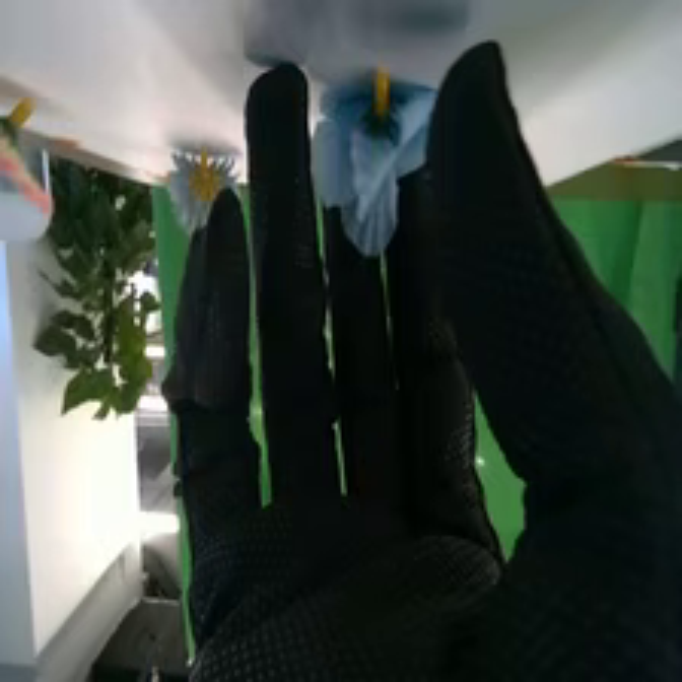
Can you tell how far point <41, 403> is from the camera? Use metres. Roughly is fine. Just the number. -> 2.2
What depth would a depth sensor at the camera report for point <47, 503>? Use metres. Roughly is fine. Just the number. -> 2.2
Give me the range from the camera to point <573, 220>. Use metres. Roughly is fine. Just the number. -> 1.1
